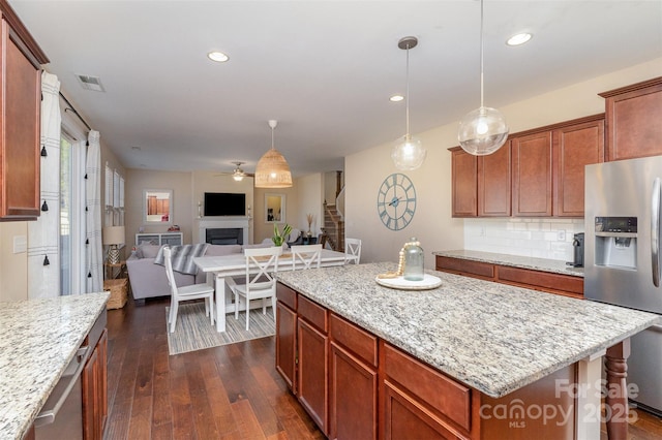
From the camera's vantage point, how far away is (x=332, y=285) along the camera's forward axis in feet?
7.02

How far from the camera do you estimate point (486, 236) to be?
4.07 metres

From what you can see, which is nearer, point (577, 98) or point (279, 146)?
point (577, 98)

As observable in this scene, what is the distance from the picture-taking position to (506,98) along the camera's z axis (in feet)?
11.4

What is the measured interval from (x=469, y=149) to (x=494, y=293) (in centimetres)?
96

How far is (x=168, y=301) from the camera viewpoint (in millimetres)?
5145

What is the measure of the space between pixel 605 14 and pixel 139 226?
9729 mm

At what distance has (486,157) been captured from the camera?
3652 mm

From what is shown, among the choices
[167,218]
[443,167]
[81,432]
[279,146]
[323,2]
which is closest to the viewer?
[81,432]

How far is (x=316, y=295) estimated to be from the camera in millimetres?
1896

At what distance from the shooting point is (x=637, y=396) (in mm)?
2318

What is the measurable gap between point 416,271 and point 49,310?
81.0 inches

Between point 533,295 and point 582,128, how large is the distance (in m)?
1.90

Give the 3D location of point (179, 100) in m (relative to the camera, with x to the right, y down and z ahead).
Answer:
(-1.61, -1.27, 3.42)

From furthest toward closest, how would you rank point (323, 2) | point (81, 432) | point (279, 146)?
point (279, 146) → point (323, 2) → point (81, 432)

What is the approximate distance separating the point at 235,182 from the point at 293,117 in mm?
6209

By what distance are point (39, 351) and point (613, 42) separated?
3.80m

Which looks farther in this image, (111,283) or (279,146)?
(279,146)

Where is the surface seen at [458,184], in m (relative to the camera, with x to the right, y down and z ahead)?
(1.60, -0.45, 4.02)

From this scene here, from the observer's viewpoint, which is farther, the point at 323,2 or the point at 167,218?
the point at 167,218

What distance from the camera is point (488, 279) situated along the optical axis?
3.33 m

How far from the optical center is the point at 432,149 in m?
4.72

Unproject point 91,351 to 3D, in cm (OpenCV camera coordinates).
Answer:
(-116, 64, 155)
